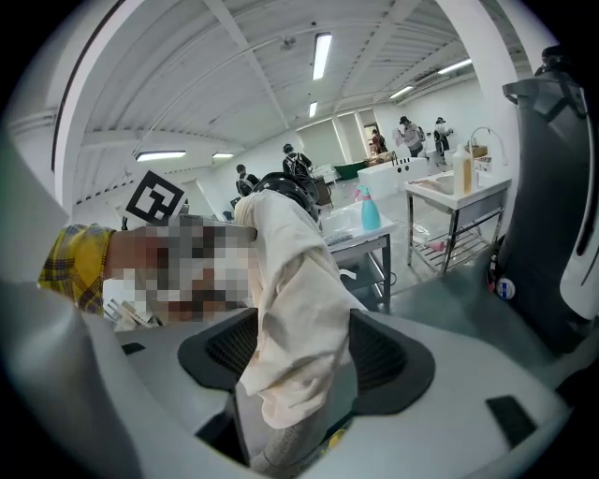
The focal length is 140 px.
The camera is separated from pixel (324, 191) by 3.02 m.
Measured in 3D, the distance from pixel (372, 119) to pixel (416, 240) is 5.59 m.
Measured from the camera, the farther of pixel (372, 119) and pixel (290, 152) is pixel (372, 119).
